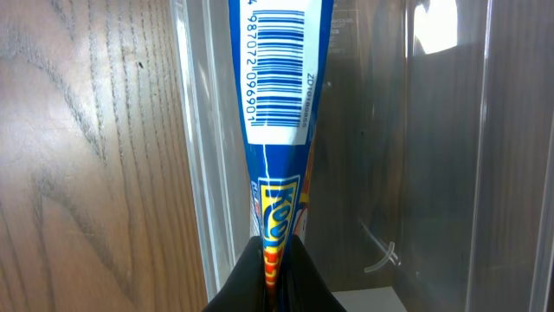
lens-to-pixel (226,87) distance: 0.189 metres.
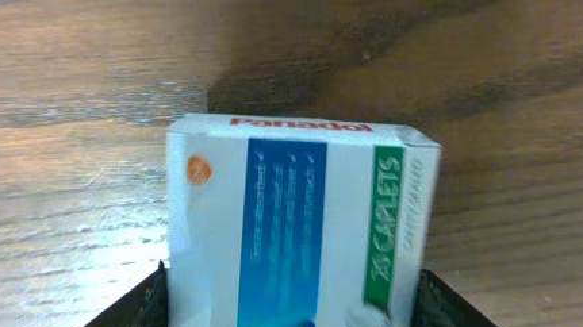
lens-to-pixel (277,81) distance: 0.107 metres.
